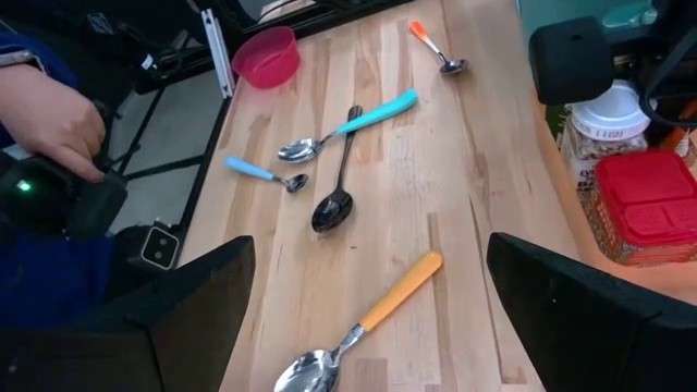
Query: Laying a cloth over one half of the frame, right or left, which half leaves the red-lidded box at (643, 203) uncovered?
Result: left
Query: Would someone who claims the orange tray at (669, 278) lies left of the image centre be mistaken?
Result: yes
